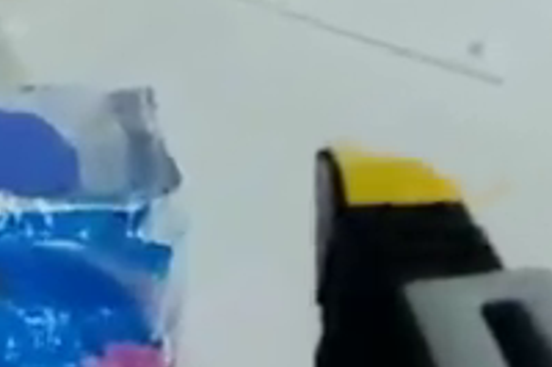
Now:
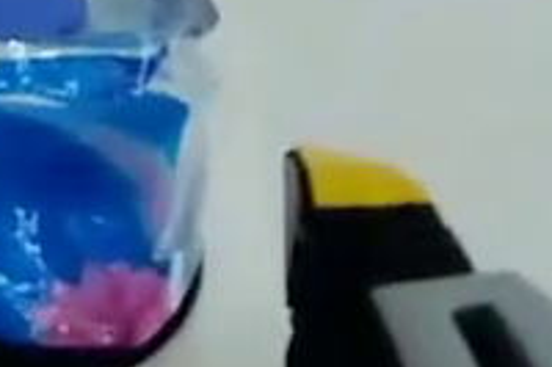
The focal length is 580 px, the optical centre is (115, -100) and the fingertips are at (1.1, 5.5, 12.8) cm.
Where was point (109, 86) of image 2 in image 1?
[107, 231]
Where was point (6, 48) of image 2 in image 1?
[33, 204]
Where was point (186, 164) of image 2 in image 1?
[168, 282]
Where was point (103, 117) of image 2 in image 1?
[114, 254]
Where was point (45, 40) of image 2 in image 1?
[48, 191]
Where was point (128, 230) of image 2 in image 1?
[130, 321]
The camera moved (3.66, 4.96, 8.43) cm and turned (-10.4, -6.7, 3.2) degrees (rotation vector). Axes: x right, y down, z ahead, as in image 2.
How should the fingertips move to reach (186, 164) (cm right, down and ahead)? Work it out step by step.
Same point in image 1: (168, 282)
Lens distortion: too large to triangulate
Estimated depth ≈ 13.5 cm
Right of the camera ≈ 1.8 cm
Down from the camera ≈ 6.7 cm
From the fingertips = (right, down, depth) − fingertips = (1.8, 6.7, 13.5) − (1.1, 5.5, 12.8) = (0.7, 1.2, 0.7) cm
Would the fingertips close on that exact spot? maybe
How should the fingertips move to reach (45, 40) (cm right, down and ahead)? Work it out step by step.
Same point in image 1: (48, 191)
Lens distortion: large, but it has little effect on this depth
Corrected for the turn = (48, 191) rotated by (10.4, 6.7, -3.2) degrees = (131, 69)
Shift in x = 131 − 45 = 86 px
Pixels from centre = 131 − 115 = 16 px
Depth = (focal length × move right − pixels from centre × move ahead) / shift = (580 × 3.66 − 16 × 8.43) / 86 = (2122.8 − 134.88) / 86 = 1987.92 / 86 = 23.1 cm
Right of the camera ≈ -2.8 cm
Down from the camera ≈ 5.7 cm
From the fingertips = (right, down, depth) − fingertips = (-2.8, 5.7, 23.1) − (1.1, 5.5, 12.8) = (-3.9, 0.2, 10.3) cm
Would the fingertips close on that exact spot? no
